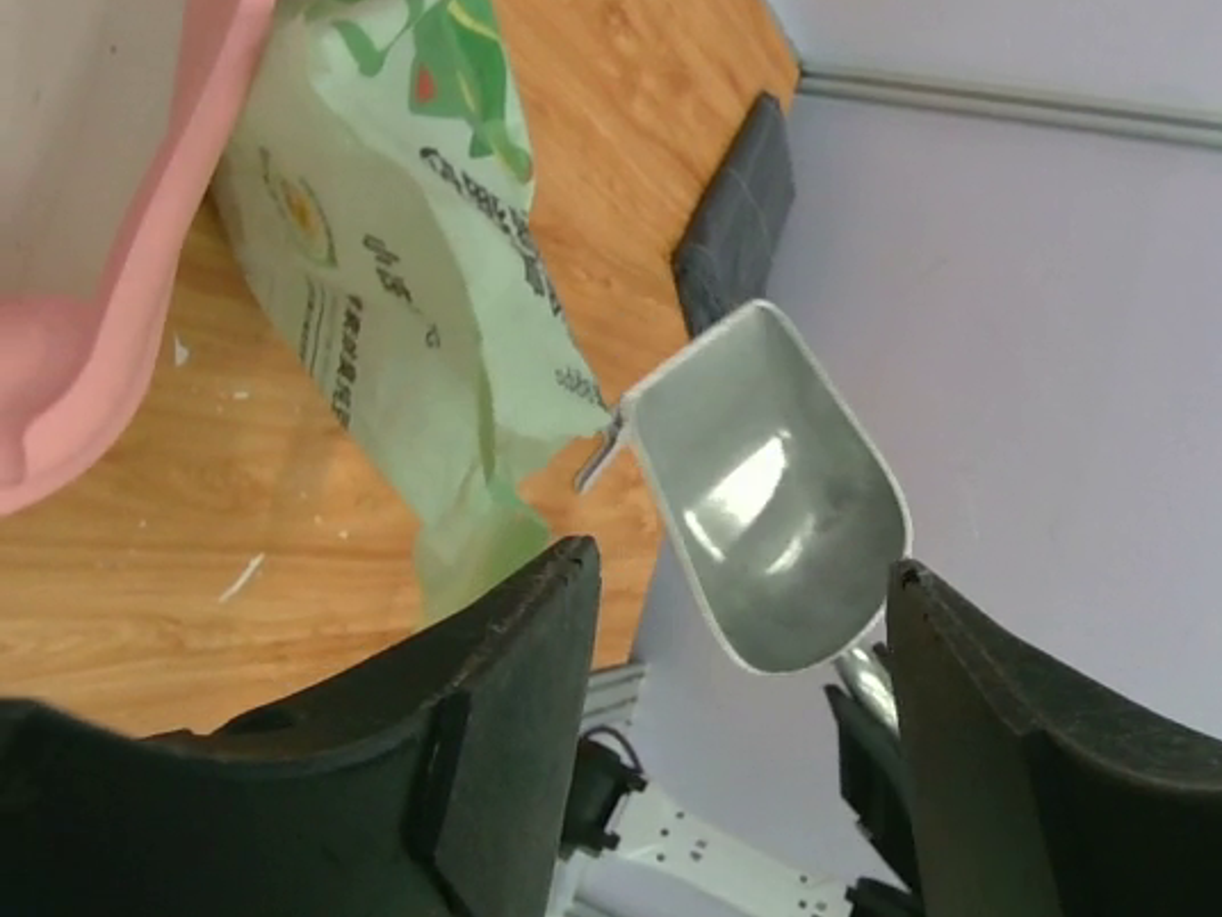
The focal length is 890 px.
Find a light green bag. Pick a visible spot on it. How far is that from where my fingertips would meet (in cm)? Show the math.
Where the fingertips would meet: at (739, 550), depth ≈ 14.9 cm
Light green bag: at (372, 185), depth ≈ 27.2 cm
Forward = object depth − fingertip depth = 27.2 − 14.9 = 12.3 cm
Right of the fingertips ≈ -11.3 cm
Down from the fingertips ≈ -9.6 cm
Total distance = √(forward² + right² + down²) = √(12.3² + (-11.3)² + (-9.6)²) = 19.3 cm
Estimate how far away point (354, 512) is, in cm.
56.6
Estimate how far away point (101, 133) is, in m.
0.326
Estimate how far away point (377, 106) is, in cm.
33.3
